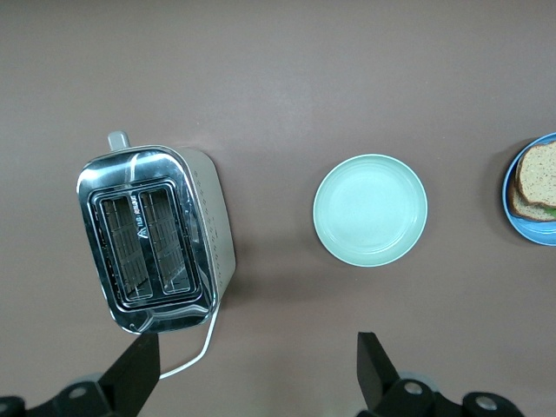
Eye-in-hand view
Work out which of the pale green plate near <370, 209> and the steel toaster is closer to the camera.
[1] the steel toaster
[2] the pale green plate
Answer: 1
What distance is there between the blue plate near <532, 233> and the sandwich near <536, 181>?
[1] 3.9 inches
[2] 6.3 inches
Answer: 1
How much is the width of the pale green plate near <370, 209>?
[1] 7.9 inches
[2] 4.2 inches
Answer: 1
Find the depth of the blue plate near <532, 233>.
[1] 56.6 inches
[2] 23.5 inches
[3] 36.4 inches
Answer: 2
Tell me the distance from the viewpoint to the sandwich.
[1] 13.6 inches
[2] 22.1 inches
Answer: 2
